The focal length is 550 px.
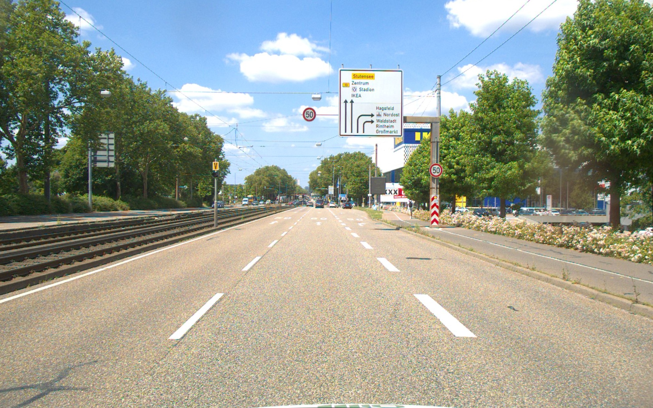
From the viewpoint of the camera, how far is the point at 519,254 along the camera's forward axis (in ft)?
52.3

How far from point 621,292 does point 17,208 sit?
42.9 metres

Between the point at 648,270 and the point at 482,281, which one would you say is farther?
the point at 648,270

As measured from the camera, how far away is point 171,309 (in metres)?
7.88

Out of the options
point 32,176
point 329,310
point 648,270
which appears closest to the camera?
point 329,310

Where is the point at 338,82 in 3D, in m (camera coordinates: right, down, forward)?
(0.38, -6.04, 29.33)

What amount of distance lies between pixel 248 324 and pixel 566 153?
13364 millimetres

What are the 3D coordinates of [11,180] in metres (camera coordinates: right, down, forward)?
(-28.58, -1.75, 48.98)

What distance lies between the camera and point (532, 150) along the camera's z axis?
2757 centimetres

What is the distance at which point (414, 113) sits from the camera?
29733mm

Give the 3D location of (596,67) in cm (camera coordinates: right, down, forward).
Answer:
(810, -388, 1685)

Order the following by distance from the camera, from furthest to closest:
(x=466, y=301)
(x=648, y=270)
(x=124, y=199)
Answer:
(x=124, y=199) → (x=648, y=270) → (x=466, y=301)

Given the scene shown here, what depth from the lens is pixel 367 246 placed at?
63.0 feet

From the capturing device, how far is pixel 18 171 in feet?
142

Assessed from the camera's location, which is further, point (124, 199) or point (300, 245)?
point (124, 199)

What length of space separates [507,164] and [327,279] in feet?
63.7

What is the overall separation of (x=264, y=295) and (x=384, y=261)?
580cm

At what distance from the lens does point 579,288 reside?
10.1 meters

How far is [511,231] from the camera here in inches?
913

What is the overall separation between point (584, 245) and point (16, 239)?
65.1 feet

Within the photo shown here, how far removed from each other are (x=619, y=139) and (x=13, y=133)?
4019 cm

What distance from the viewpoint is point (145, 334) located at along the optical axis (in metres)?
6.47

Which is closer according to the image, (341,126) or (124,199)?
(341,126)
